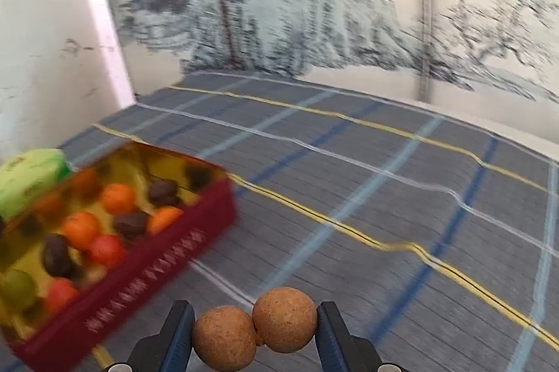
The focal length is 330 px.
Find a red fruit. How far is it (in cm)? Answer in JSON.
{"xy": [107, 249], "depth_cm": 27.1}
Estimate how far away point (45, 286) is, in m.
0.28
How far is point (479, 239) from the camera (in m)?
0.25
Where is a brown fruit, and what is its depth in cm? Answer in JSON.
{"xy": [285, 312], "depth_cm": 11.0}
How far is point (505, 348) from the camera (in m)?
0.17
